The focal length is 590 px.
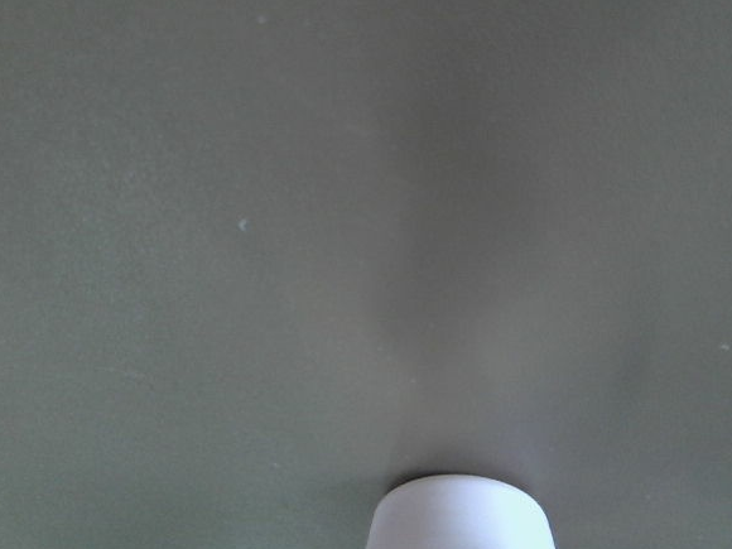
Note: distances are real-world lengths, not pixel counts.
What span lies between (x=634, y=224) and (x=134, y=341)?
0.12m

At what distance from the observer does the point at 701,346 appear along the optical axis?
0.454 ft

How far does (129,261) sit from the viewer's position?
0.14 m

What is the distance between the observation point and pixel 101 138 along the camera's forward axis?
0.12m

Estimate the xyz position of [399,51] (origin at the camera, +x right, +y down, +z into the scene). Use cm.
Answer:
(0.6, -3.7, 9.8)

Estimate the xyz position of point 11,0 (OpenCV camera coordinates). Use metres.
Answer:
(-0.059, -0.046, 0.098)

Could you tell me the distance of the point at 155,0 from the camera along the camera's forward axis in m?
0.10

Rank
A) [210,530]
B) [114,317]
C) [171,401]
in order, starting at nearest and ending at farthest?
[114,317] → [171,401] → [210,530]

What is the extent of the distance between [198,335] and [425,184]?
0.07 m

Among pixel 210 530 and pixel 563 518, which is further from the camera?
pixel 210 530

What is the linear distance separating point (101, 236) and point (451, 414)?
102mm

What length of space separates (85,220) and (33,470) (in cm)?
12.7

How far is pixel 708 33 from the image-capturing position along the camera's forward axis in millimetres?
91

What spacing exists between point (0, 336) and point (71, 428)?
44 mm

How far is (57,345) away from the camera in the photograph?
16.0 centimetres

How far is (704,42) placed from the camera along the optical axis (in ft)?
0.30

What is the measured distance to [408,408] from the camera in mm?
166

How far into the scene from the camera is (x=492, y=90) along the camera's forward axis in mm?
101

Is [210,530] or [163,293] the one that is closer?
[163,293]

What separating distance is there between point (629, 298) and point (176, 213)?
10.1cm

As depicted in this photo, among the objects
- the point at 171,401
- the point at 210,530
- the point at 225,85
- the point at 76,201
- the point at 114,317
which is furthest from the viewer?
the point at 210,530

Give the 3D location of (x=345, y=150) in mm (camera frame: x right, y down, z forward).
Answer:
(-4, -24, 112)

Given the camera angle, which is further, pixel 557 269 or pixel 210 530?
pixel 210 530
